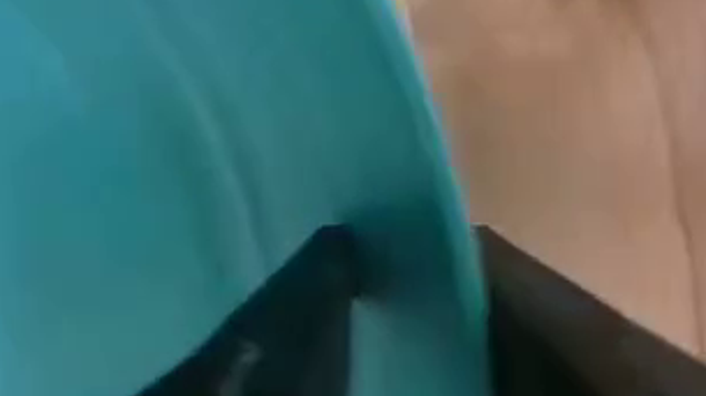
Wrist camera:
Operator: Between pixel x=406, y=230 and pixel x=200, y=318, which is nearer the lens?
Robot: pixel x=406, y=230
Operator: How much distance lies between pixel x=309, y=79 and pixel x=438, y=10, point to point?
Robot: 2.4 centimetres
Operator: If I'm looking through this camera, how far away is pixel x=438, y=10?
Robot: 11.4 centimetres
